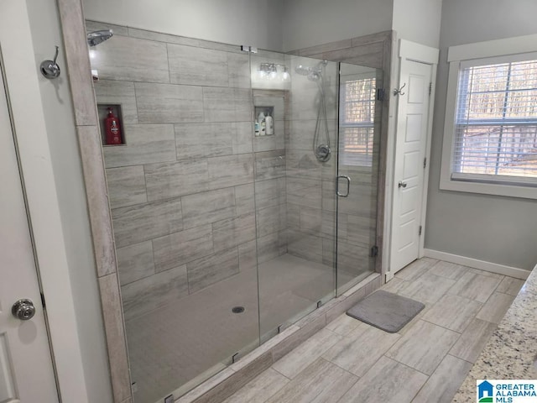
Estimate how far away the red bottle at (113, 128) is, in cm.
246.3
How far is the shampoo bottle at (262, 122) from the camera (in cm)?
345.3
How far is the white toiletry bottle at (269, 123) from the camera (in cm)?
347.9
